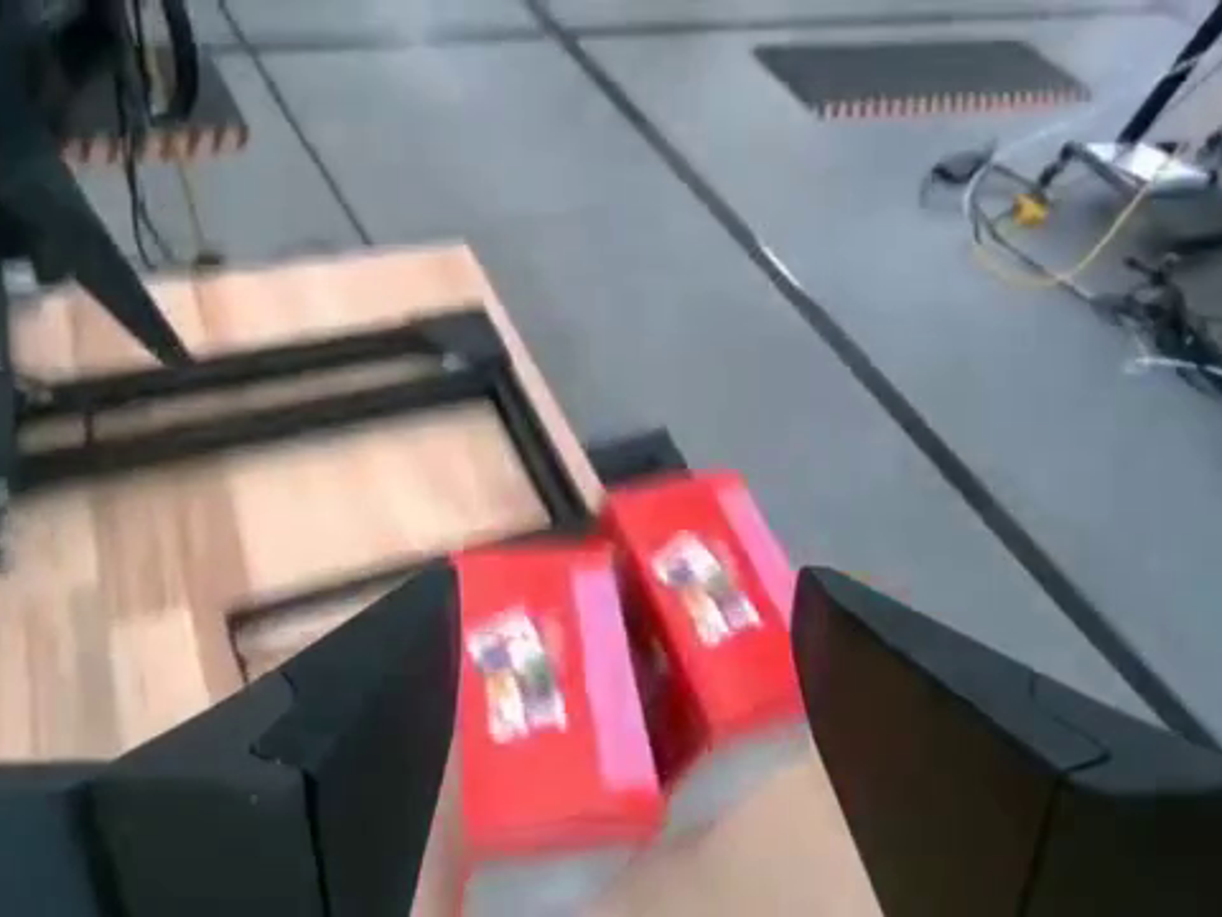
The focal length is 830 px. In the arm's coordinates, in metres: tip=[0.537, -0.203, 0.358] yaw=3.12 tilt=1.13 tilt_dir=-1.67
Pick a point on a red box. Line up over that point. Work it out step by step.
Red box: at (558, 775)
Going straight down, the gripper lands at: (534, 846)
Error right in the image ≈ 0.005 m
Error up in the image ≈ 0.014 m
Image right, in the arm's axes = (cos(yaw), sin(yaw)) = (cos(3.12), sin(3.12)) = (-1.000, 0.022)
Image up, in the arm's axes = (-sin(yaw), cos(yaw)) = (-0.022, -1.000)
Move = error right × image right + error up × image up = 0.005 × (-1.000, 0.022) + 0.014 × (-0.022, -1.000) = (-0.005, -0.014) m
Target = tip + move = (0.537, -0.203) + (-0.005, -0.014) = (0.532, -0.217) m
Length of the move = √((-0.005)² + (-0.014)²) = 0.015 m
Lined up before moving (within 0.02 m)? 0.015 < 0.02, so yes
